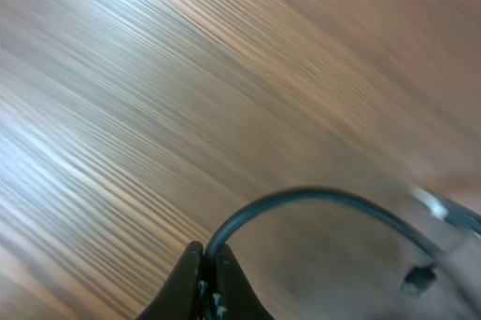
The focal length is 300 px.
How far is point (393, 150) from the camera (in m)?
0.222
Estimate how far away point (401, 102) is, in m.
0.215
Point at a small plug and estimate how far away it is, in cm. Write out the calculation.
Pixel: (418, 281)
Opposite edges: (405, 292), (433, 265)
Apparent span = √((433 - 405)² + (292 - 265)²) = 39 px
Real span ≈ 3.1 cm
Depth = focal length × real span / apparent span = 300 × 3.1 / 39 = 23.8 cm
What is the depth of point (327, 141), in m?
0.225
